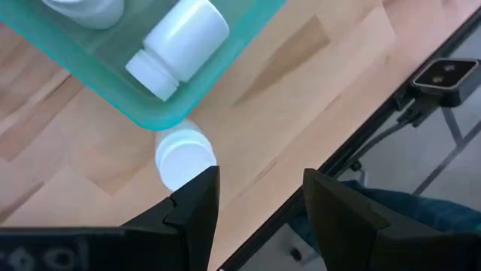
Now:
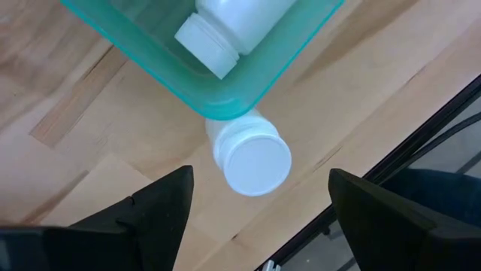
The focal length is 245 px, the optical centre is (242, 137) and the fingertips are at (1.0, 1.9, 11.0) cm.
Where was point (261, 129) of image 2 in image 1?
[191, 139]
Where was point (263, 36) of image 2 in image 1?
[198, 68]
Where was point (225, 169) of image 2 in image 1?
[160, 171]
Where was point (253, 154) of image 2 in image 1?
[184, 158]
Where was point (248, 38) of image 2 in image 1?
[185, 70]
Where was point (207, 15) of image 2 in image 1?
[151, 51]
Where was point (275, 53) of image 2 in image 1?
[205, 81]
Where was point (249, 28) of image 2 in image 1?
[186, 62]
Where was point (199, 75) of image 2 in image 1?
[148, 99]
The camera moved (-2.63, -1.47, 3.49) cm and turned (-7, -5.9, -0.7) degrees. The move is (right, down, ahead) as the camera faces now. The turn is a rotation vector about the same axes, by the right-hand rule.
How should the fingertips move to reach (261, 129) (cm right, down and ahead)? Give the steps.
Same point in image 1: (191, 139)
Lens distortion: small
Without the rotation = (191, 139) rotated by (7, 5.9, 0.7) degrees = (217, 109)
Shift in x = 217 - 261 = -44 px
Pixels from centre = 217 - 242 = -25 px
Depth = (focal length · move right - pixels from centre · move ahead) / shift = (245 · (-2.63) - (-25) · 3.49) / (-44) = (-644.35 - (-87.25)) / (-44) = -557.1 / (-44) = 12.7 cm
Right of the camera = (x - centre x) · depth / focal length = (261 - 242) · 12.7 / 245 = 1.0 cm
Down from the camera = (y - centre y) · depth / focal length = (129 - 137) · 12.7 / 245 = -0.4 cm
From the fingertips = (right, down, depth) - fingertips = (1.0, -0.4, 12.7) - (1.0, 1.9, 11.0) = (0.0, -2.3, 1.7) cm
Between the fingers? no
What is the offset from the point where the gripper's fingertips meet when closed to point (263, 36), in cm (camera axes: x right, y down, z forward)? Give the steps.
Same point in image 1: (198, 68)
Lens distortion: small
Without the rotation = (198, 68) rotated by (7, 5.9, 0.7) degrees = (223, 35)
Shift in x = 223 - 263 = -40 px
Pixels from centre = 223 - 242 = -19 px
Depth = (focal length · move right - pixels from centre · move ahead) / shift = (245 · (-2.63) - (-19) · 3.49) / (-40) = (-644.35 - (-66.31)) / (-40) = -578.04 / (-40) = 14.5 cm
Right of the camera = (x - centre x) · depth / focal length = (263 - 242) · 14.5 / 245 = 1.2 cm
Down from the camera = (y - centre y) · depth / focal length = (36 - 137) · 14.5 / 245 = -6.0 cm
From the fingertips = (right, down, depth) - fingertips = (1.2, -6.0, 14.5) - (1.0, 1.9, 11.0) = (0.2, -7.9, 3.5) cm
Between the fingers? no
